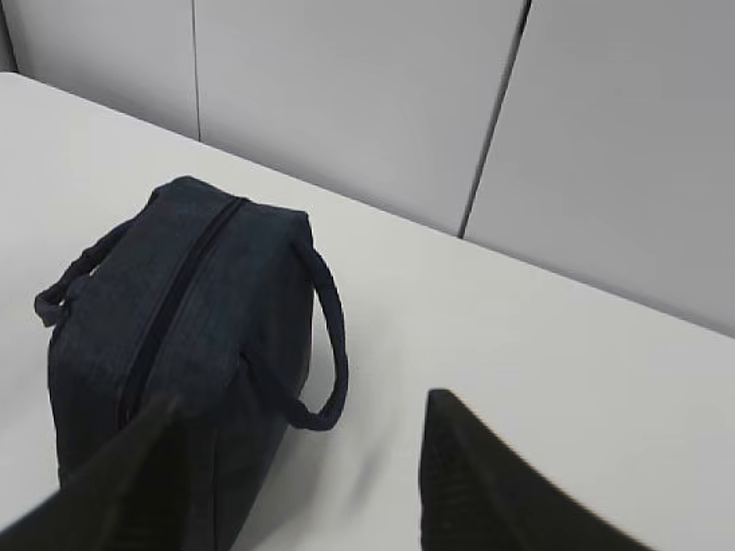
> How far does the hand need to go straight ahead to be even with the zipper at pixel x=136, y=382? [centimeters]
Estimated 21.6 cm.
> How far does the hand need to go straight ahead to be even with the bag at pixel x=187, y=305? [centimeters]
Estimated 25.1 cm.
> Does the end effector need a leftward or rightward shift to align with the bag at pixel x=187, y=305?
For the bag at pixel x=187, y=305, it's left.
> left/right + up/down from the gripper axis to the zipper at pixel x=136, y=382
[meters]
Shift 0.088 m left and 0.120 m down.
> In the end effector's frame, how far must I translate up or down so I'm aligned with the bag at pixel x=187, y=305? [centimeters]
The gripper should go 9.0 cm down.
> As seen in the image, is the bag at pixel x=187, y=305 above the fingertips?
Yes.
